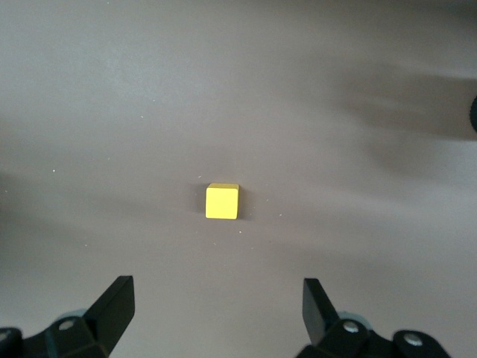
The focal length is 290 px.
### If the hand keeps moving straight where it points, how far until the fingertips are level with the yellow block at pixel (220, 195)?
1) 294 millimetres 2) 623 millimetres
1

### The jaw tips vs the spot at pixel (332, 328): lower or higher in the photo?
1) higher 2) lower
1

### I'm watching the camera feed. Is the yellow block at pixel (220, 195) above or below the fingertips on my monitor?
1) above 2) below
1

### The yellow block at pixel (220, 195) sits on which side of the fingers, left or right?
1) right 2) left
2

